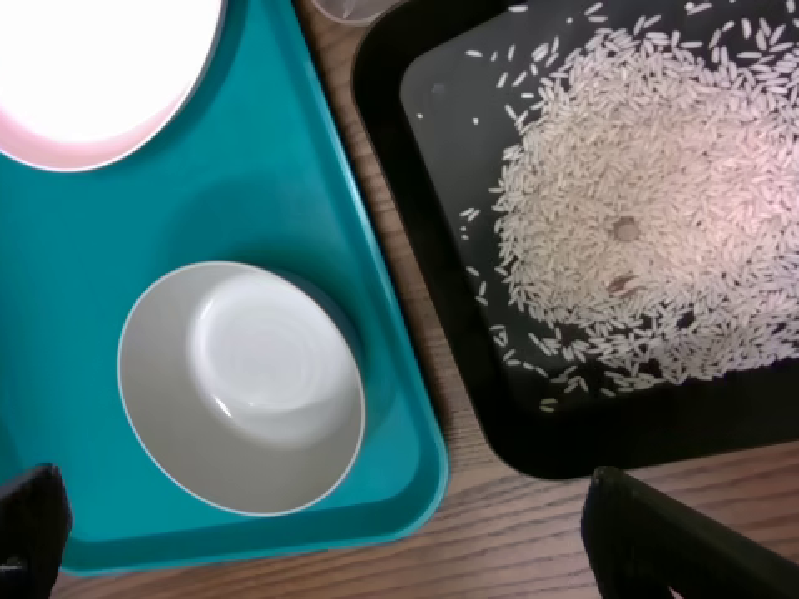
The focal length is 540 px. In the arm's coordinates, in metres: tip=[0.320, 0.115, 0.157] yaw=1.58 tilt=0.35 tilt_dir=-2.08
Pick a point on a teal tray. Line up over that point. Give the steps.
Teal tray: pixel (30, 248)
Going straight down, the gripper lands at: (429, 295)
Error right in the image ~ -0.236 m
Error up in the image ~ 0.004 m
Image right, in the arm's axes = (cos(yaw), sin(yaw)) = (cos(1.58), sin(1.58)) = (-0.009, 1.000)
Image up, in the arm's axes = (-sin(yaw), cos(yaw)) = (-1.000, -0.009)
Move = error right * image right + error up * image up = -0.236 * (-0.009, 1.000) + 0.004 * (-1.000, -0.009) = (-0.002, -0.236) m
New position = tip + move = (0.320, 0.115) + (-0.002, -0.236) = (0.318, -0.121) m
Length of the move = sqrt((-0.002)**2 + (-0.236)**2) = 0.236 m
Lined up before the move (within 0.02 m)? 0.236 >= 0.02, so no
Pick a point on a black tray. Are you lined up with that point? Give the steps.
Black tray: pixel (788, 401)
Going straight down, the gripper lands at: (429, 295)
Error right in the image ~ 0.133 m
Error up in the image ~ -0.028 m
Image right, in the arm's axes = (cos(yaw), sin(yaw)) = (cos(1.58), sin(1.58)) = (-0.009, 1.000)
Image up, in the arm's axes = (-sin(yaw), cos(yaw)) = (-1.000, -0.009)
Move = error right * image right + error up * image up = 0.133 * (-0.009, 1.000) + (-0.028) * (-1.000, -0.009) = (0.027, 0.133) m
New position = tip + move = (0.320, 0.115) + (0.027, 0.133) = (0.347, 0.248) m
Length of the move = sqrt(0.027**2 + 0.133**2) = 0.136 m
Lined up (within 0.02 m)? 0.136 >= 0.02, so no
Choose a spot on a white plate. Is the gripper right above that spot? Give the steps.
White plate: pixel (67, 75)
Going straight down, the gripper lands at: (429, 295)
Error right in the image ~ -0.190 m
Error up in the image ~ 0.098 m
Image right, in the arm's axes = (cos(yaw), sin(yaw)) = (cos(1.58), sin(1.58)) = (-0.009, 1.000)
Image up, in the arm's axes = (-sin(yaw), cos(yaw)) = (-1.000, -0.009)
Move = error right * image right + error up * image up = -0.190 * (-0.009, 1.000) + 0.098 * (-1.000, -0.009) = (-0.096, -0.191) m
New position = tip + move = (0.320, 0.115) + (-0.096, -0.191) = (0.224, -0.076) m
Length of the move = sqrt((-0.096)**2 + (-0.191)**2) = 0.214 m
Lined up (within 0.02 m)? 0.214 >= 0.02, so no
